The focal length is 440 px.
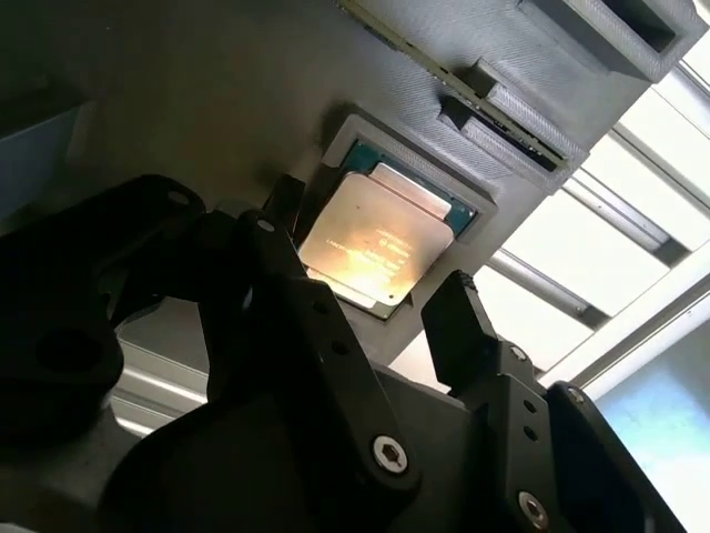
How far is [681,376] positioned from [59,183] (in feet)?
1.01

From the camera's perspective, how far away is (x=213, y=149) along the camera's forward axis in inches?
5.55

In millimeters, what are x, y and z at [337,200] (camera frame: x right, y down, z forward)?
(-5, -20, 136)

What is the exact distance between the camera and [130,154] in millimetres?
141

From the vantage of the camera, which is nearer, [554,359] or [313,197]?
[313,197]

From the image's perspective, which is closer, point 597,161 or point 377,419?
point 377,419

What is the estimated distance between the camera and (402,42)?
0.12 metres

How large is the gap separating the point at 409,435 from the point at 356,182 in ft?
0.26

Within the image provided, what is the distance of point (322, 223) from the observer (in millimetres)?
140

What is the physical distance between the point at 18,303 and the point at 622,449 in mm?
118

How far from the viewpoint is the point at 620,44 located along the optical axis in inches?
4.18

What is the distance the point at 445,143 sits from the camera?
0.463 feet

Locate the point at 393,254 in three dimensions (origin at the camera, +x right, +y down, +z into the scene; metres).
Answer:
(0.013, -0.004, 0.146)

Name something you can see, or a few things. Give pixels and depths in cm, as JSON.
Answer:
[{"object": "cpu", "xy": [377, 238], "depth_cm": 14.2}]

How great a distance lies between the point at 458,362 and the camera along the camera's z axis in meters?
0.12

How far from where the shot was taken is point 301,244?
5.72 inches

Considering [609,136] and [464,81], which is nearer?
[464,81]

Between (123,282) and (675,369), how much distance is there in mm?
270
